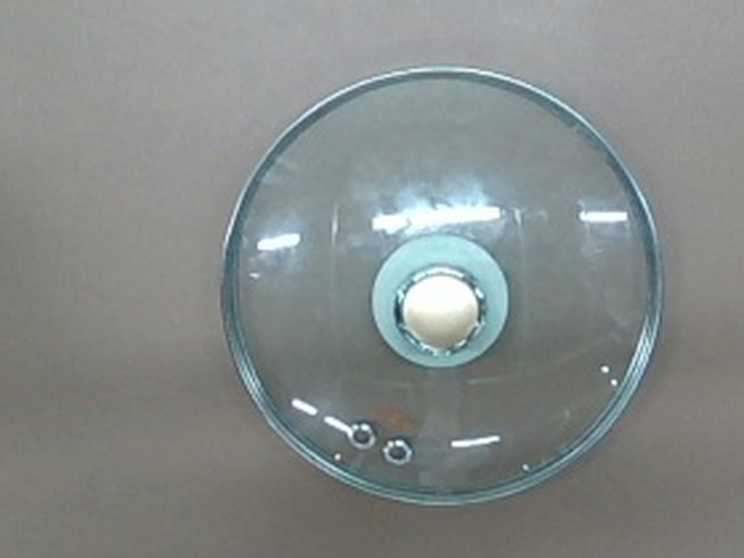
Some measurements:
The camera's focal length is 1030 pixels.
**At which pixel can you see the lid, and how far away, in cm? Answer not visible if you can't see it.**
(442, 285), 54.6cm

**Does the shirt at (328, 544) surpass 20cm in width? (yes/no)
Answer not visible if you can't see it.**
not visible

